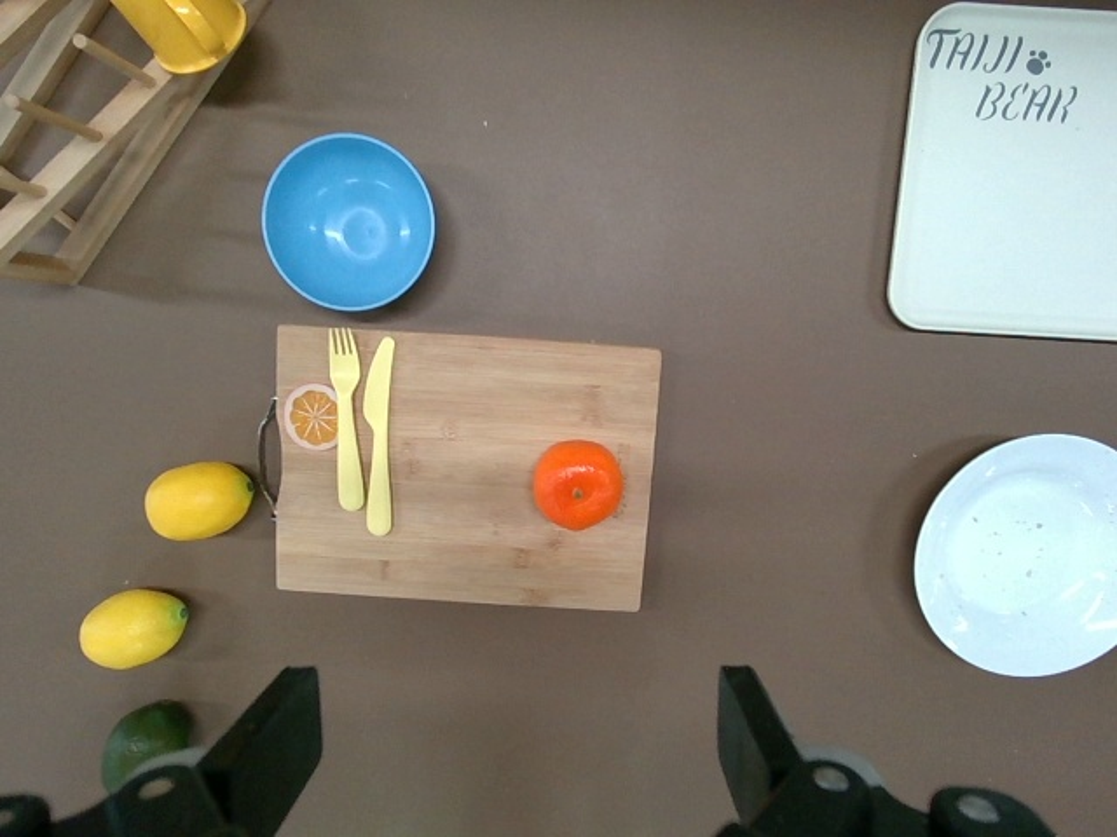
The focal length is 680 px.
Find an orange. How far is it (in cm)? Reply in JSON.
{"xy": [578, 485], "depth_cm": 53.6}
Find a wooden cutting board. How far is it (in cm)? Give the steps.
Location: (489, 541)
Edges: (282, 457), (651, 480)
Size in pixels = √((651 - 282)² + (480 - 457)²) = 370 px
True size ≈ 32.2 cm
Distance from the camera = focal length × true size / size in pixels = 680 × 32.2 / 370 = 59.2 cm
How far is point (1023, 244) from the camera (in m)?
0.579
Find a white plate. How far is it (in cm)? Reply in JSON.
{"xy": [1027, 555], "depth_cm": 62.0}
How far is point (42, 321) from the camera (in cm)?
57.8
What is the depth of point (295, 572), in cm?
60.0
